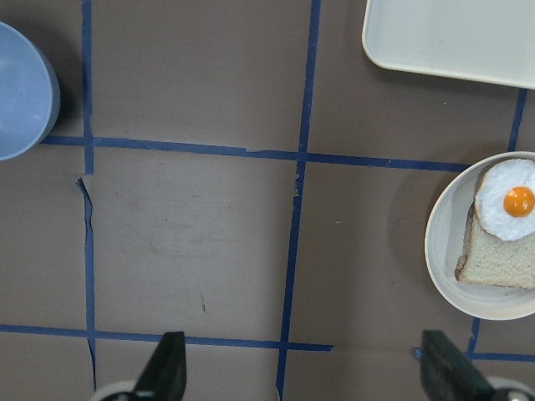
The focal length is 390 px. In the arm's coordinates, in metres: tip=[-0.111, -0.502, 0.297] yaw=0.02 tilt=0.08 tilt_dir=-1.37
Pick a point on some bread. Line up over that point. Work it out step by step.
Bread: at (491, 261)
Where the gripper would land: (276, 203)
Error right in the picture ≈ 0.251 m
Error up in the picture ≈ -0.068 m
Picture right, in the arm's axes = (cos(yaw), sin(yaw)) = (cos(0.02), sin(0.02)) = (1.000, 0.020)
Picture up, in the arm's axes = (-sin(yaw), cos(yaw)) = (-0.020, 1.000)
Move = error right × picture right + error up × picture up = 0.251 × (1.000, 0.020) + (-0.068) × (-0.020, 1.000) = (0.252, -0.063) m
Target = tip + move = (-0.111, -0.502) + (0.252, -0.063) = (0.141, -0.565) m
Length of the move = √(0.252² + (-0.063)²) = 0.260 m
Lined up before the move (within 0.02 m)? 0.260 ≥ 0.02, so no
